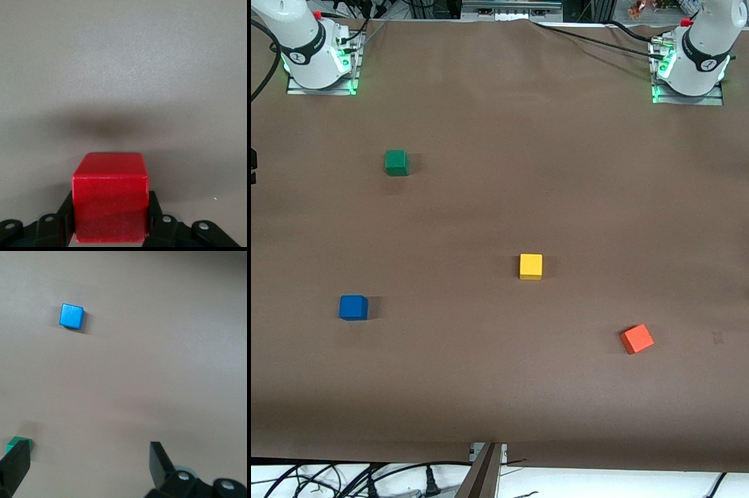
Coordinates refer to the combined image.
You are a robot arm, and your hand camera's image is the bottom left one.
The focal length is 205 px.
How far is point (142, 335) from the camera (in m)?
0.538
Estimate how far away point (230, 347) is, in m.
0.547
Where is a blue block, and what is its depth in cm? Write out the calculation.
Pixel: (72, 316)
Edges: (60, 314), (83, 319)
Apparent size = sqrt((83 - 60)^2 + (319 - 314)^2) = 24 px
Real size ≈ 5.7 cm
Distance from the camera = focal length * real size / apparent size = 205 * 5.7 / 24 = 48.7 cm
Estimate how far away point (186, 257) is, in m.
0.512
